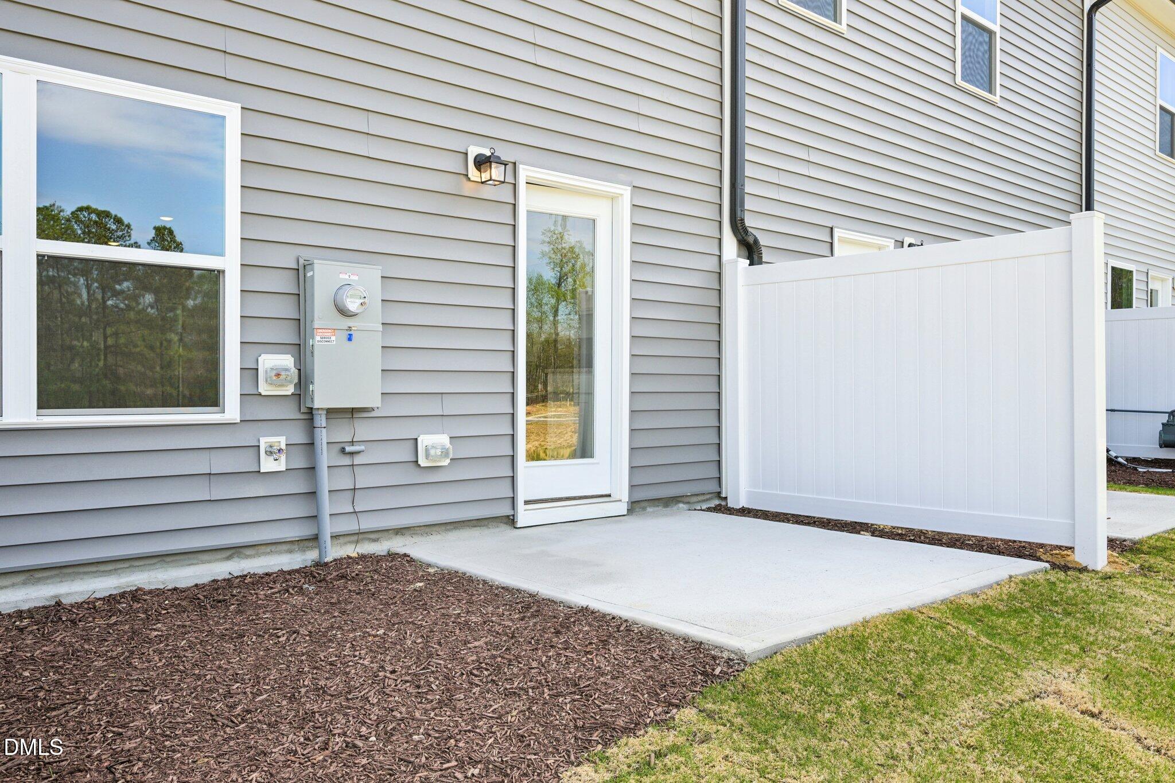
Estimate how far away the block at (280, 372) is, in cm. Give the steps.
Edge pixels: (277, 354), (277, 394)
True size ≈ 20.6 cm
Size in the image = 394 - 354 = 40 px
Focal length ≈ 850 px
Depth = focal length * true size / size in the image = 850 * 20.6 / 40 = 437.8 cm
